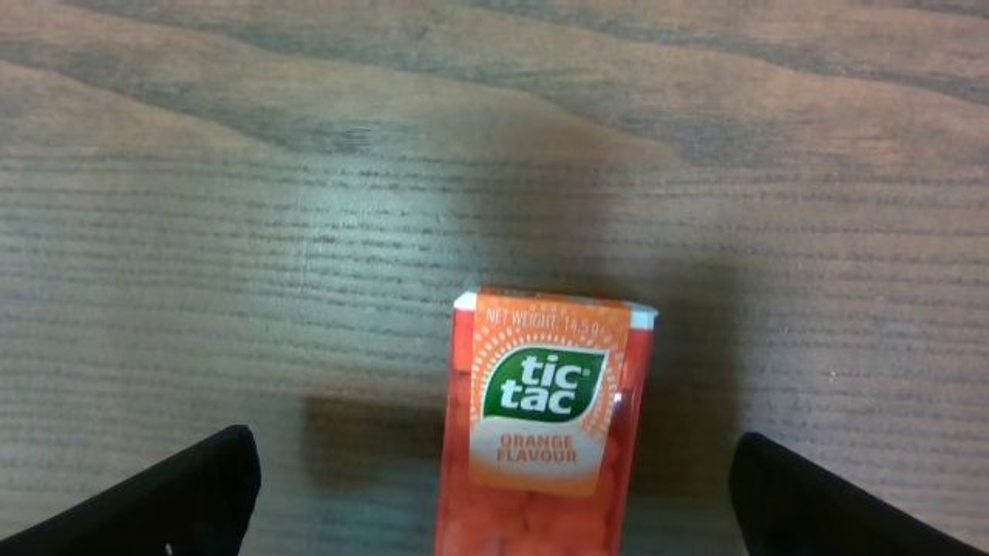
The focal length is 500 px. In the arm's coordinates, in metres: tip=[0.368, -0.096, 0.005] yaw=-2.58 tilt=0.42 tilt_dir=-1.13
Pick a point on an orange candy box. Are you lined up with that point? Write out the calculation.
Orange candy box: at (544, 425)
Where the gripper would land: (484, 464)
Offset right in the picture ≈ 0.012 m
Offset up in the picture ≈ 0.009 m
Picture right, in the arm's axes = (cos(yaw), sin(yaw)) = (cos(-2.58), sin(-2.58)) = (-0.846, -0.533)
Picture up, in the arm's axes = (-sin(yaw), cos(yaw)) = (0.533, -0.846)
Move = offset right × picture right + offset up × picture up = 0.012 × (-0.846, -0.533) + 0.009 × (0.533, -0.846) = (-0.005, -0.014) m
New position = tip + move = (0.368, -0.096) + (-0.005, -0.014) = (0.363, -0.110) m
Length of the move = √((-0.005)² + (-0.014)²) = 0.015 m
Lined up (within 0.02 m)? 0.015 < 0.02, so yes
